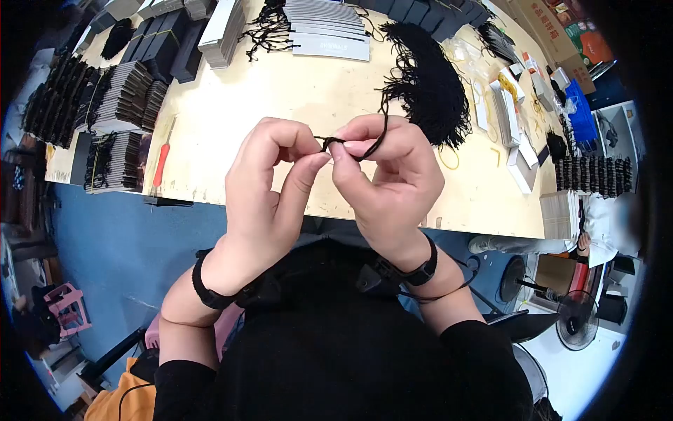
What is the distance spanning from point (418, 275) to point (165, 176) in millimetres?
367

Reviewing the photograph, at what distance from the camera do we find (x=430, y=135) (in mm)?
302

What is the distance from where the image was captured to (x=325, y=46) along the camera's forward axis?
27.4 cm

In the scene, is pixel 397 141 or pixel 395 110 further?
pixel 395 110

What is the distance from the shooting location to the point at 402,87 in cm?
29.7

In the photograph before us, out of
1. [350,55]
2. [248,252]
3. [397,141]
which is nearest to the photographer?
[397,141]

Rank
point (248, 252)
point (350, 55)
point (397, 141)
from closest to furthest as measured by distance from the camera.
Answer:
1. point (397, 141)
2. point (248, 252)
3. point (350, 55)

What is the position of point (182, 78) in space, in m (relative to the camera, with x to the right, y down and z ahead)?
(-0.226, -0.210, 0.244)

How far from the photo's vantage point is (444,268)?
0.255 m

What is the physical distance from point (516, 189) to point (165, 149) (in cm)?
68.9

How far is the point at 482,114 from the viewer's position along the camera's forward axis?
0.323 m

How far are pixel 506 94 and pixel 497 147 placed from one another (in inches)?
5.52

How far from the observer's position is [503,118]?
12.40 inches

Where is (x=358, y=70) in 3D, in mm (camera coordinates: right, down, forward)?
(57, -223, 293)

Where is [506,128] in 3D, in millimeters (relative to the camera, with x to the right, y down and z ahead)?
(396, -174, 314)

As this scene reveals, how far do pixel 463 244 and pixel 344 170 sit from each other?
1.368m

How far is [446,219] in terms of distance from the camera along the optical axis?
0.312 m

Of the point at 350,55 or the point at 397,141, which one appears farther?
the point at 350,55

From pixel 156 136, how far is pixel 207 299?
263 millimetres

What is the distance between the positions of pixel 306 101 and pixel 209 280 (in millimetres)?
264

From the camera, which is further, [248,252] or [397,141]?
[248,252]

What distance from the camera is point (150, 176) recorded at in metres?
0.253

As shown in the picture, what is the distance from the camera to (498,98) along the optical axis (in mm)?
316
